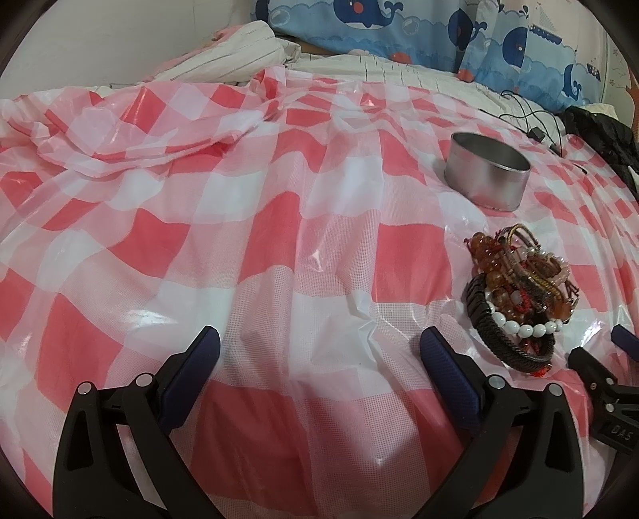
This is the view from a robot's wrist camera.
Nearer to camera: point (250, 308), or point (203, 438)?
Answer: point (203, 438)
Give me the depth of point (246, 262). Report lengths in centimeters.
Answer: 13.1 cm
Depth to point (432, 87), please. Report lengths in centimeters.
Answer: 53.6 cm
Give me the range from the camera to point (463, 353). Report lengths in centimeters.
Answer: 10.0 cm
Find the distance between point (275, 446) and the camera. Report lengths in centimeters.
Answer: 7.5 cm
Estimate the distance between the camera and point (399, 371). Report lengths in centimeters.
Answer: 9.4 cm
Next, the distance between point (463, 353) and point (250, 308). Report lengths in centimeters.
Answer: 10.7 cm
need distance point (203, 438) to point (275, 446)
Report lengths in centimeters.
Answer: 3.2 cm
